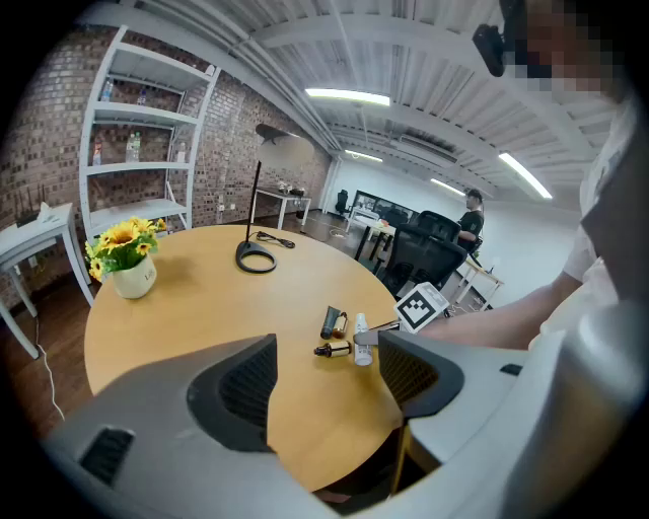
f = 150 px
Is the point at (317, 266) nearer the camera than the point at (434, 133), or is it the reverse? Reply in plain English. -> The point at (317, 266) is closest.
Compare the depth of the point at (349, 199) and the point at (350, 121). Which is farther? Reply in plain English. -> The point at (349, 199) is further.
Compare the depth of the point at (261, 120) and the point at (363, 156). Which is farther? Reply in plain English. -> The point at (363, 156) lies farther out.
